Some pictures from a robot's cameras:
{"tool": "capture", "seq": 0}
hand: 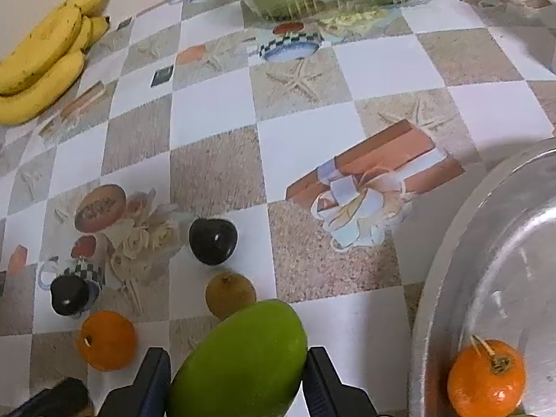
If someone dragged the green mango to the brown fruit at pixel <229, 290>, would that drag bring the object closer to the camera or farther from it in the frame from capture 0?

Farther

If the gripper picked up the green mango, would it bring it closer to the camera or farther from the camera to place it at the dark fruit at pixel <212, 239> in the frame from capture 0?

Farther

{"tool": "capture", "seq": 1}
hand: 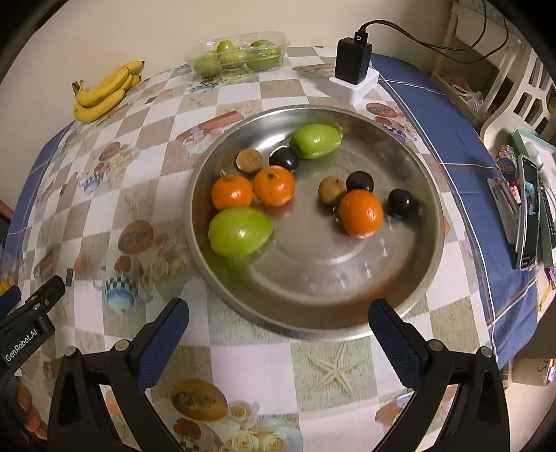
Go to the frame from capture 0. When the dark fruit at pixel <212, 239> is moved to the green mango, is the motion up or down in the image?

Down

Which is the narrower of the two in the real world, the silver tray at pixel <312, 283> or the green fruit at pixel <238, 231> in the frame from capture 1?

The green fruit

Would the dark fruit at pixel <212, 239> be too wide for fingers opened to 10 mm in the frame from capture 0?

Yes

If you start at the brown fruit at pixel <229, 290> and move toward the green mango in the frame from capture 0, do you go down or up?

Down

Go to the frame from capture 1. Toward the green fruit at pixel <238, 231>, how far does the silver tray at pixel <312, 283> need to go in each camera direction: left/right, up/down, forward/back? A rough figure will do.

Left by 56 mm, up by 42 mm, back by 17 mm

